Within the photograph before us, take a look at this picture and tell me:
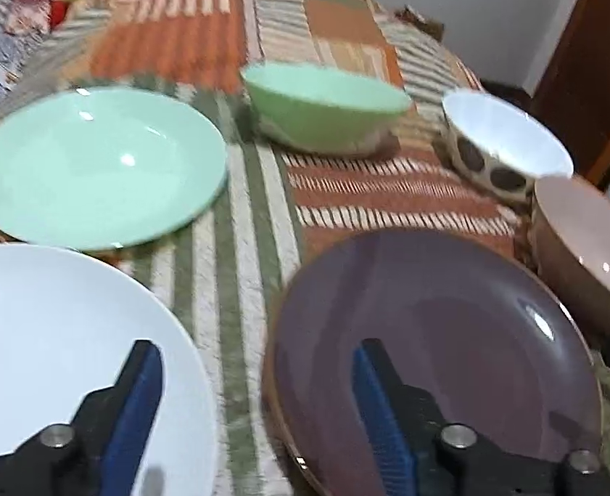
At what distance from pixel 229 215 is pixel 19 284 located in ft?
0.438

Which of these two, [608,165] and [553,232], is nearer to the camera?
[553,232]

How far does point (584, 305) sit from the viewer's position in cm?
25.3

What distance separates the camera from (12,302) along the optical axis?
0.191 metres

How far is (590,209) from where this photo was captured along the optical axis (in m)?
0.335

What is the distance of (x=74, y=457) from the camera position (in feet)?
0.215

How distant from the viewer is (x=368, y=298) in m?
0.238

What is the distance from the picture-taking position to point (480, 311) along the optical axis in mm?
251

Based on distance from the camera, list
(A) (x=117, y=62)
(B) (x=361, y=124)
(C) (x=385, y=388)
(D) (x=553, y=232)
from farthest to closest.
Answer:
(A) (x=117, y=62), (B) (x=361, y=124), (D) (x=553, y=232), (C) (x=385, y=388)

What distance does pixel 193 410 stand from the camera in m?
0.178

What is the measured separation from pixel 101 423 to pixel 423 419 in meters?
0.065

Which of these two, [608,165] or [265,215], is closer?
[265,215]

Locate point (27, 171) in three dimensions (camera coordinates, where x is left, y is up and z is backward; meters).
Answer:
(0.194, 0.054, -0.267)

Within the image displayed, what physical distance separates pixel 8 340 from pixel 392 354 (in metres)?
0.193

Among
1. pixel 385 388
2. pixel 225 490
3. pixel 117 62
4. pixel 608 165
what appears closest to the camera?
pixel 385 388

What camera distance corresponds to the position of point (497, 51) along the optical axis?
2.044 meters

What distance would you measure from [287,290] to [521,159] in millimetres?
333

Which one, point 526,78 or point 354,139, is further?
point 526,78

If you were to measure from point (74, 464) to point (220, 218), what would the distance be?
21.5 centimetres

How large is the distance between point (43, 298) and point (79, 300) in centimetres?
2.0

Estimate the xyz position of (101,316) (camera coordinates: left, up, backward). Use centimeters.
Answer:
(9.9, -3.4, -20.1)

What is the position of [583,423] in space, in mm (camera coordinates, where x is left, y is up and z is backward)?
(-158, -97, -199)

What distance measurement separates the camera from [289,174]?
1.039 ft
